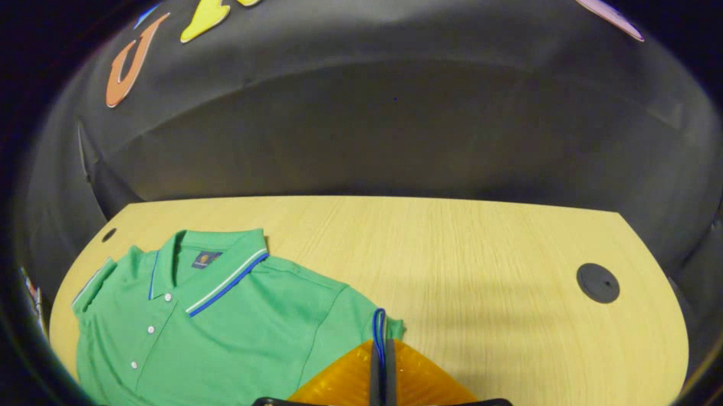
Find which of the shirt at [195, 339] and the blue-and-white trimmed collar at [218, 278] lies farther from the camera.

the blue-and-white trimmed collar

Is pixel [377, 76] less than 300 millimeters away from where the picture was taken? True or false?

true

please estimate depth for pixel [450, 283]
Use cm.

15.8 centimeters

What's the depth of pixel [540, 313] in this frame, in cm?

11.6 centimeters

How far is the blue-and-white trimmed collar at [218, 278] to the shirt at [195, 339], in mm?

73 millimeters

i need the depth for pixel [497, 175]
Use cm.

25.5 centimeters

